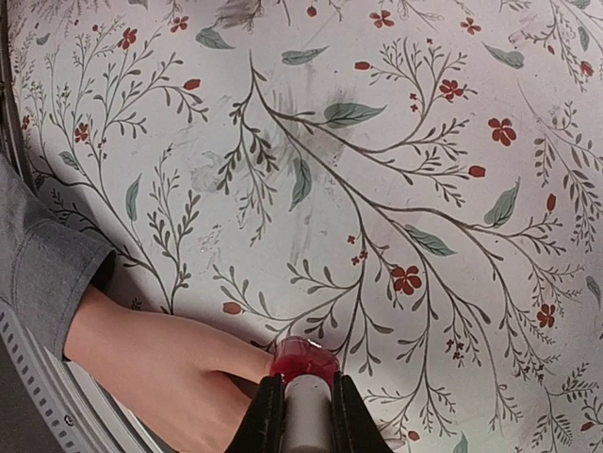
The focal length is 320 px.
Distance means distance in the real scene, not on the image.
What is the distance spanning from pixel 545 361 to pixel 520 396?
25 millimetres

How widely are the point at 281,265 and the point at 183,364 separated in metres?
0.071

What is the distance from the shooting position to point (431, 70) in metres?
0.152

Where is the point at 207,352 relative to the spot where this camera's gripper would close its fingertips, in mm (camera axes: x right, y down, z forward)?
(-47, 9, 50)

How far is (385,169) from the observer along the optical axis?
6.10 inches

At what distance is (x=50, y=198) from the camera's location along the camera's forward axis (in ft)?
0.631

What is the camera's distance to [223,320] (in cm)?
16.6

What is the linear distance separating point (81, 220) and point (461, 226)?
23.4cm

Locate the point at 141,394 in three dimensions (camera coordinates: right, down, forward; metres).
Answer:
(-0.085, 0.089, 0.138)

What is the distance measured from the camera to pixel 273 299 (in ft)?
0.531

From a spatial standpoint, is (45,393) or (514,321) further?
(45,393)

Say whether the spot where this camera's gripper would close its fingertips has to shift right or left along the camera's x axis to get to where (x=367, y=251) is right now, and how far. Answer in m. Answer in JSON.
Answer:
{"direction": "right", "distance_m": 0.031}

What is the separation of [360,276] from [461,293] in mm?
53

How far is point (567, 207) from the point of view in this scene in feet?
0.450

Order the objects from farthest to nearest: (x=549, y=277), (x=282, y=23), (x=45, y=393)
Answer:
(x=45, y=393) → (x=282, y=23) → (x=549, y=277)

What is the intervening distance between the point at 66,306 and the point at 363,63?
20.9 centimetres

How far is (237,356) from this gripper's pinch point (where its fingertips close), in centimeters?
6.2

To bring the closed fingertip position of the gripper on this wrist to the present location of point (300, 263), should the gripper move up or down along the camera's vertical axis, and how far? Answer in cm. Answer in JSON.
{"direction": "up", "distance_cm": 3.3}

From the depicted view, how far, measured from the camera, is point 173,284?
171 millimetres

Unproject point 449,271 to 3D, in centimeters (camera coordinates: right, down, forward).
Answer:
(7.4, 2.3, 14.8)

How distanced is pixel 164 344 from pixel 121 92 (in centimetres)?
16.6

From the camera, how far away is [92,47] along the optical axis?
0.630 feet

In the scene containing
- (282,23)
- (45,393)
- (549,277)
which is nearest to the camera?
(549,277)

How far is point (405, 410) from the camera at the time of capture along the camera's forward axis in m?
0.148

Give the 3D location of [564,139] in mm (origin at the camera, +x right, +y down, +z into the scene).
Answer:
(151, -49, 138)

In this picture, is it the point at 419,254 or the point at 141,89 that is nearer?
the point at 419,254

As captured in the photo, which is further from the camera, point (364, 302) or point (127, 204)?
point (127, 204)
